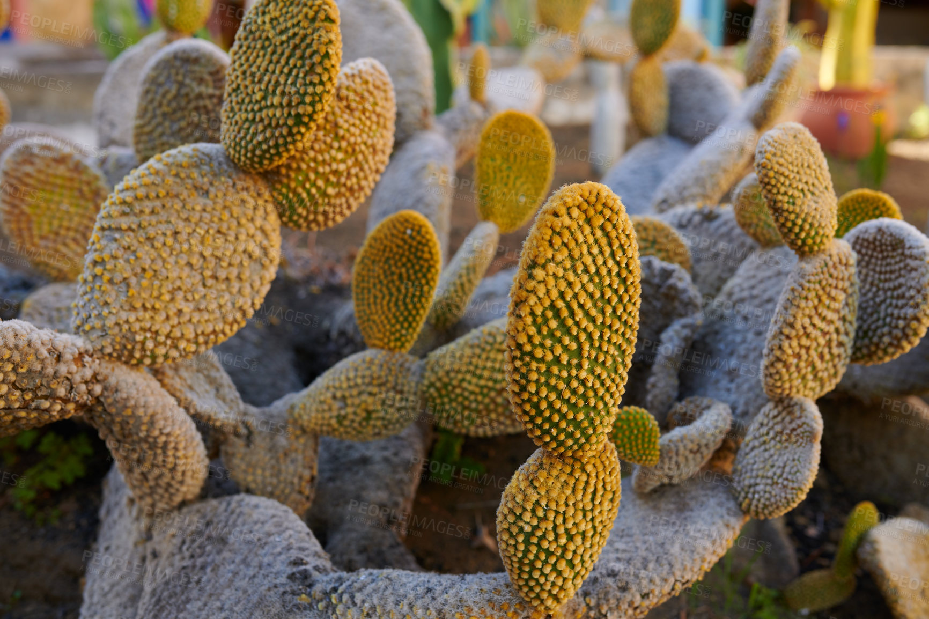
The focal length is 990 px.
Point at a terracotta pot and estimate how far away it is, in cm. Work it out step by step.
Pixel: (850, 118)
Endpoints: (800, 121), (896, 115)
Apparent span = √((896 − 800)² + (121 − 115)²) = 96 px
True span ≈ 25.0 cm
Depth = focal length × true span / apparent span = 990 × 25.0 / 96 = 257.8 cm
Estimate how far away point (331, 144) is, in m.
0.873
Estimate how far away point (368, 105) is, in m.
0.892
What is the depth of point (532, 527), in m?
0.742
